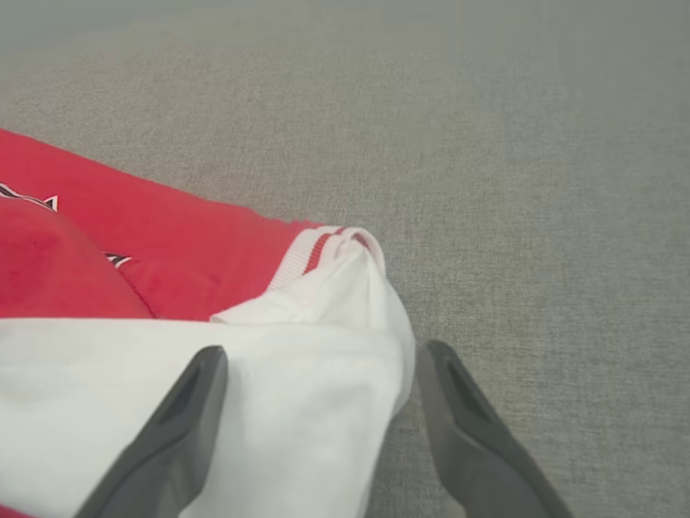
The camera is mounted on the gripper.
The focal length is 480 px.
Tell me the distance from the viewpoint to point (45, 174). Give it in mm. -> Estimated at 255 mm.
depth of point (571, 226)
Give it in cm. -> Close to 18.7 cm.
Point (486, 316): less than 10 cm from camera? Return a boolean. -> false
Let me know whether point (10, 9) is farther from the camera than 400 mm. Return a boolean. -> true
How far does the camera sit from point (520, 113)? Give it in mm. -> 231 mm from the camera.
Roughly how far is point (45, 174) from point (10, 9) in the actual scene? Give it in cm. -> Close to 70.2 cm.
